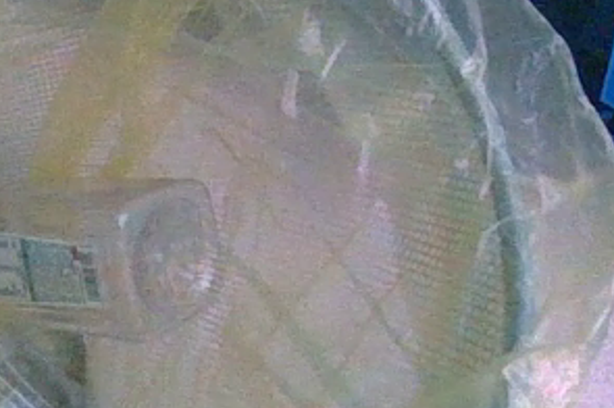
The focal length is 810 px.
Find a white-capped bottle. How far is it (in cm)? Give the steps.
Position in the image: (111, 261)
Endpoints: (66, 191), (78, 330)
Apparent span = √((78 - 66)² + (330 - 191)²) = 140 px
True span ≈ 5.5 cm
Depth = focal length × true span / apparent span = 810 × 5.5 / 140 = 31.8 cm
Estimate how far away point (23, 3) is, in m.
0.317
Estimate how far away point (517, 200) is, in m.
0.242
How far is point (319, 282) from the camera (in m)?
0.288
